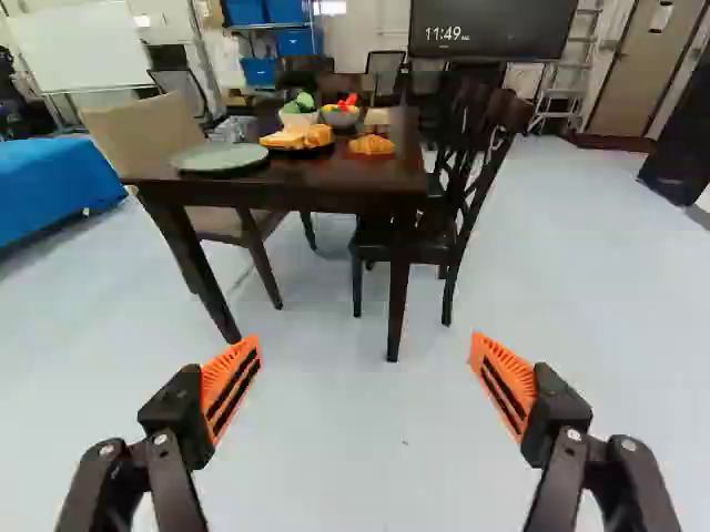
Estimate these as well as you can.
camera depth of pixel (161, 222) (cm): 75
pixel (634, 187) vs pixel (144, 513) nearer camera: pixel (144, 513)
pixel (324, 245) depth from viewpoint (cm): 168
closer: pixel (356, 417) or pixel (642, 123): pixel (356, 417)
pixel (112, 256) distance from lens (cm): 159
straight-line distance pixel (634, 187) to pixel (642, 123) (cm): 269
